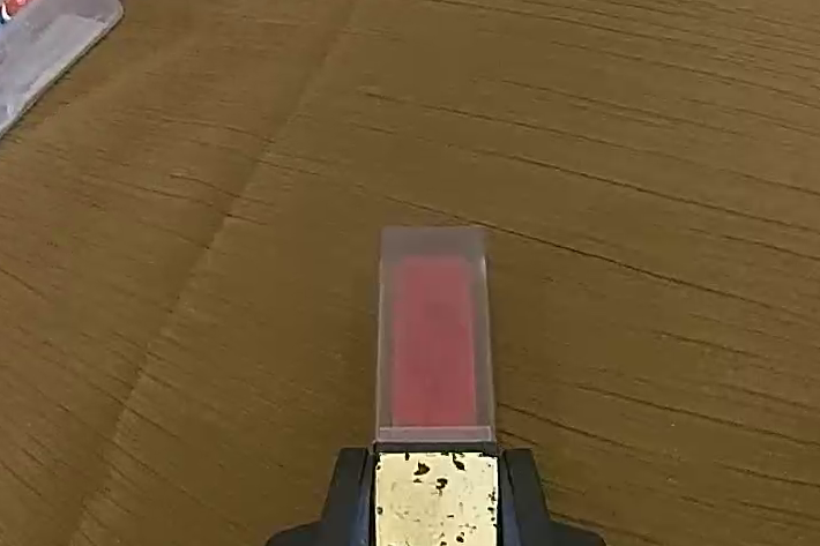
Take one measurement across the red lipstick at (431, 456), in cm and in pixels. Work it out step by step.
Actual size ≈ 1.9 cm
Opposite edges: (373, 457), (498, 455)
Apparent size = √((498 − 373)² + (457 − 455)²) = 125 px
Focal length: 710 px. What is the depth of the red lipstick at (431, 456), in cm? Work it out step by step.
Distance = focal length × actual size ÷ apparent size = 710 × 1.9 ÷ 125 = 10.8 cm
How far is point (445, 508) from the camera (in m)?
0.10
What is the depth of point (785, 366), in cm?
11.9
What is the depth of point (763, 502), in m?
0.11
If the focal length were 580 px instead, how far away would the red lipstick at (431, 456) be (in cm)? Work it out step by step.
Distance = focal length × actual size ÷ apparent size = 580 × 1.9 ÷ 125 = 8.8 cm
